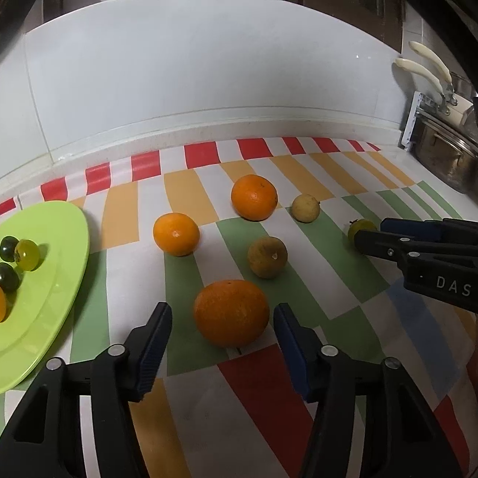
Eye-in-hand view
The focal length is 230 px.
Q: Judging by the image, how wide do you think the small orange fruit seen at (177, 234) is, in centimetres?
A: 3.5
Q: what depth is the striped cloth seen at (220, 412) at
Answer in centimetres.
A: 9.8
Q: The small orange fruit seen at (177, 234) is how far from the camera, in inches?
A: 6.2
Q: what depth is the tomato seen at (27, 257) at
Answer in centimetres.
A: 14.4
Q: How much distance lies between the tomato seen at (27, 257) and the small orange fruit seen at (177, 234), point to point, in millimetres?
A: 142
